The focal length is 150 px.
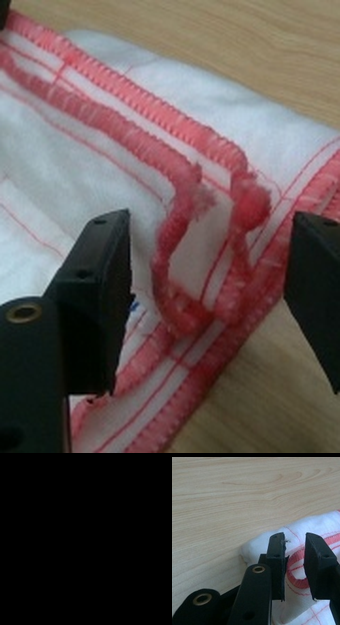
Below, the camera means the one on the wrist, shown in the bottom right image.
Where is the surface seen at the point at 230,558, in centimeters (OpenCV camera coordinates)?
(-2.5, 1.7, 15.7)

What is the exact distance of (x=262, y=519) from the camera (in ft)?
0.62

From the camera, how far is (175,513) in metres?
0.17

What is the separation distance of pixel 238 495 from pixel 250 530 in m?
0.06

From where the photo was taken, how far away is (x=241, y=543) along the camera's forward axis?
168 mm

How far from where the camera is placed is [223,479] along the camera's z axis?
0.708ft

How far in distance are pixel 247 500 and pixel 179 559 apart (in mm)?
104

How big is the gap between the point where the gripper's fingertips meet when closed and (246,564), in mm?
62

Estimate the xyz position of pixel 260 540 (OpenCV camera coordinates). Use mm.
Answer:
(5, 0, 138)

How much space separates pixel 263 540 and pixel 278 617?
6.4 centimetres

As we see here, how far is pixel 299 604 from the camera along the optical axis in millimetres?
104

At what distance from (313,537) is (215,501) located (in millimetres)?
138

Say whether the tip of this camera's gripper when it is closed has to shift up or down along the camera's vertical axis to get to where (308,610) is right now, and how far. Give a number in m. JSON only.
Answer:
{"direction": "down", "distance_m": 0.054}

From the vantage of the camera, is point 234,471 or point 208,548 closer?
point 208,548

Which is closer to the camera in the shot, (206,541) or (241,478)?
(206,541)

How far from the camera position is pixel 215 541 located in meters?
0.16

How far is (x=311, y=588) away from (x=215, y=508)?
14.6 cm

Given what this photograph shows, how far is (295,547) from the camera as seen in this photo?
130 millimetres

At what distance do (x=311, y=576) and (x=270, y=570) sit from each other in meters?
0.03

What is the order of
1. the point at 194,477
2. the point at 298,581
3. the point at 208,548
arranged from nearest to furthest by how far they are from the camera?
the point at 298,581, the point at 208,548, the point at 194,477

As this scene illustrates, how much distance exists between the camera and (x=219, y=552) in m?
0.16

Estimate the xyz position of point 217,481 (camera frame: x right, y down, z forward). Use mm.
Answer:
(-50, -79, 211)

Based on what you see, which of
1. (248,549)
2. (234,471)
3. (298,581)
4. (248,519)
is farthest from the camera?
(234,471)

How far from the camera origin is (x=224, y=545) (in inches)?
6.45

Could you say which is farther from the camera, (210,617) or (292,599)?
(292,599)

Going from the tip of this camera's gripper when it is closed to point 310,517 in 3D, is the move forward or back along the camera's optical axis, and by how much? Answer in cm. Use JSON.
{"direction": "forward", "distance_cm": 6.2}

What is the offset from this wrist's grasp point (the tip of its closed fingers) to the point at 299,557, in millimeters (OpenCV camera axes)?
(5, 6, 6)
